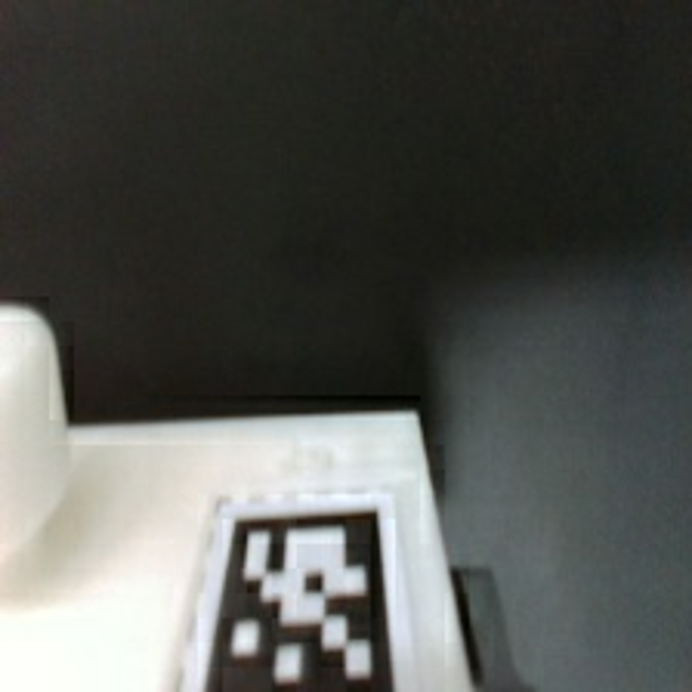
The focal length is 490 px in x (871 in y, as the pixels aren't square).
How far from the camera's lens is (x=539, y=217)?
0.086m

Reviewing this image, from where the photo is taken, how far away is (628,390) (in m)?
0.092

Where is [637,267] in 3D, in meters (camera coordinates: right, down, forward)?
(0.051, -0.007, 0.088)

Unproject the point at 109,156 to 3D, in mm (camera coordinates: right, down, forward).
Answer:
(-40, -17, 82)

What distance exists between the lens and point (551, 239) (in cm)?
8.6

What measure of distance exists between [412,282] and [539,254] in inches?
0.89

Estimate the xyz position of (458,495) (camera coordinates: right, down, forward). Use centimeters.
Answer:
(2.1, 1.7, 9.6)

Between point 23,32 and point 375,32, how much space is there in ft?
0.184

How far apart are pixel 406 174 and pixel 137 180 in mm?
45

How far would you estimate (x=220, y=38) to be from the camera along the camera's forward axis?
79 millimetres

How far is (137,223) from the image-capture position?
8.4 centimetres

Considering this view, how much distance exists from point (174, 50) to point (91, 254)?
25mm

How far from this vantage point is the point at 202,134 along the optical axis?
0.081 metres

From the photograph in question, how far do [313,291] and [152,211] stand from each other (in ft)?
0.093

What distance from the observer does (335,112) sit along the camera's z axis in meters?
0.081

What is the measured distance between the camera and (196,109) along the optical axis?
81 mm

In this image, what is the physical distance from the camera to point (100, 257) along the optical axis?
0.278 ft
